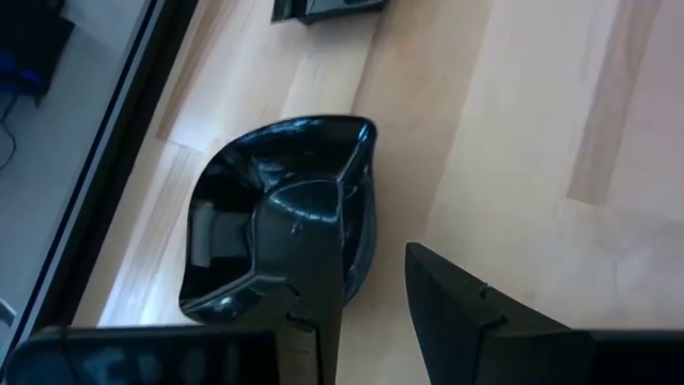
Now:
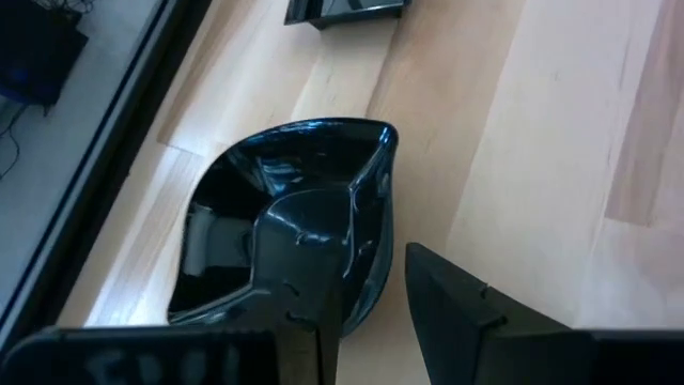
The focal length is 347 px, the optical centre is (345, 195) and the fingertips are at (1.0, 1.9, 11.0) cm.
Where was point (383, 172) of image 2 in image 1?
[364, 165]
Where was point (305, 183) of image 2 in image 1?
[296, 177]
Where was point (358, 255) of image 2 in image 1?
[346, 240]
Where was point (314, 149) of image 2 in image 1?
[302, 147]
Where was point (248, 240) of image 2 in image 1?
[247, 231]
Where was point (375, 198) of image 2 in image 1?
[358, 187]
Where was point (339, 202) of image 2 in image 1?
[328, 192]
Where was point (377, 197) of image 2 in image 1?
[360, 187]
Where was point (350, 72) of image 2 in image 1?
[335, 66]
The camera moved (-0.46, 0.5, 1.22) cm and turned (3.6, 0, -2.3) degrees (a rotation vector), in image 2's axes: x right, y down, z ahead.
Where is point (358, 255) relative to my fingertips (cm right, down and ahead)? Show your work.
Match in image 1: (346, 240)
Lens distortion: small
Without the rotation = (346, 240) rotated by (-3.6, 0, 2.3) degrees = (344, 262)
Shift in x = 344 - 358 = -14 px
Pixels from centre = 344 - 345 = -1 px
Depth = (focal length * move right - pixels from centre * move ahead) / shift = (347 * (-0.46) - (-1) * 1.22) / (-14) = (-159.62 - (-1.22)) / (-14) = -158.4 / (-14) = 11.3 cm
Right of the camera = (x - centre x) * depth / focal length = (358 - 345) * 11.3 / 347 = 0.4 cm
Down from the camera = (y - centre y) * depth / focal length = (255 - 195) * 11.3 / 347 = 2.0 cm
From the fingertips = (right, down, depth) - fingertips = (0.4, 2.0, 11.3) - (1.0, 1.9, 11.0) = (-0.6, 0.1, 0.3) cm
Between the fingers? yes
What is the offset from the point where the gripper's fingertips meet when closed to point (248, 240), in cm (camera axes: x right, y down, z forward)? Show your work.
Match in image 1: (247, 231)
Lens distortion: small
Without the rotation = (247, 231) rotated by (-3.6, 0, 2.3) degrees = (244, 249)
Shift in y = 249 - 240 = 9 px, too small to triangulate
Depth ~ 15.0 cm
Right of the camera = (x - centre x) * depth / focal length = (248 - 345) * 15.0 / 347 = -4.2 cm
Down from the camera = (y - centre y) * depth / focal length = (240 - 195) * 15.0 / 347 = 1.9 cm
From the fingertips = (right, down, depth) - fingertips = (-4.2, 1.9, 15.0) - (1.0, 1.9, 11.0) = (-5.2, 0.0, 4.0) cm
Between the fingers? no
